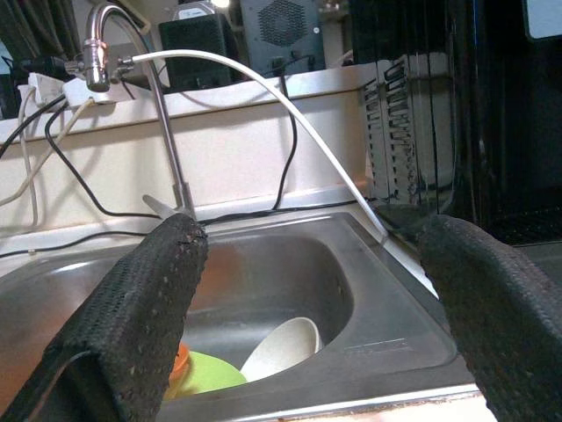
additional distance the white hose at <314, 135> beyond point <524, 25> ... 3.0 inches
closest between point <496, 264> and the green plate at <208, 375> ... point <496, 264>
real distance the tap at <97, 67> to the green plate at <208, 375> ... 15.2 inches
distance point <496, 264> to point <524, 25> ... 10.2 inches
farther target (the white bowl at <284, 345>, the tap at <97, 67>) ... the white bowl
